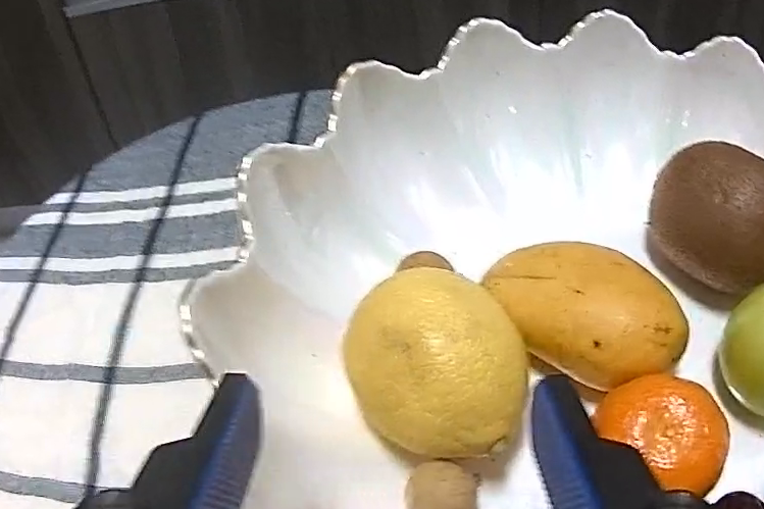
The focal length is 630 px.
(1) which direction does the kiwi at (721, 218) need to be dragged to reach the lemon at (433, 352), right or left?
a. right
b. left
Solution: b. left
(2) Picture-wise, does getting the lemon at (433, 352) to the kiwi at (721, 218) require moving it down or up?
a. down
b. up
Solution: b. up
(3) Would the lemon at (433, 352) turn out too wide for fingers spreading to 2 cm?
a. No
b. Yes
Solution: b. Yes
